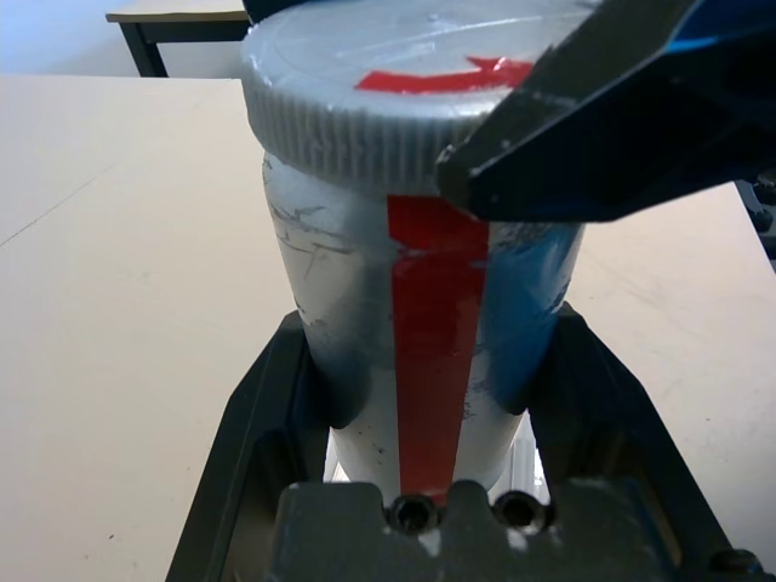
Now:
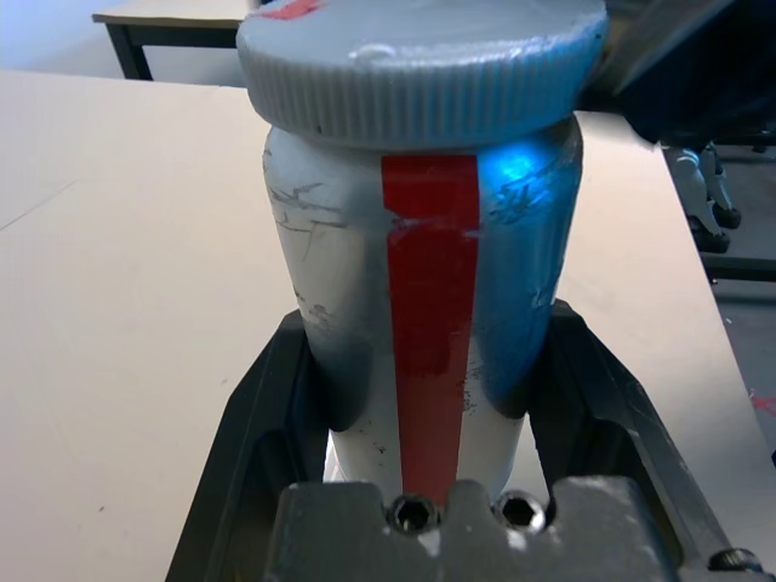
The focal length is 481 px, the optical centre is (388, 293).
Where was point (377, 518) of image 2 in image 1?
on the gripper
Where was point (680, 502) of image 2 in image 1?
on the gripper
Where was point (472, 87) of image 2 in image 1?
moved
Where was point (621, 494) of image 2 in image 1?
on the gripper
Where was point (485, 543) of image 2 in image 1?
on the gripper
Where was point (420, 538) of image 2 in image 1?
on the gripper
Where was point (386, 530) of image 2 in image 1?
on the gripper
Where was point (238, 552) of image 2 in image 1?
on the gripper
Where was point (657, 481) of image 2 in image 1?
on the gripper
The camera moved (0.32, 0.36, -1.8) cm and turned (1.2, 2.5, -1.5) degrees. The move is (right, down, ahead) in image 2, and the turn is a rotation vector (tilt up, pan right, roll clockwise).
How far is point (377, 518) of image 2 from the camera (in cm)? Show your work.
Same point in image 1: it moves with the camera, so can't triangulate
Depth by eye ~ 5.7 cm
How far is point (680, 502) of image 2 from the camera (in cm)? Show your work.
Same point in image 1: it moves with the camera, so can't triangulate
Depth by eye ~ 6.2 cm
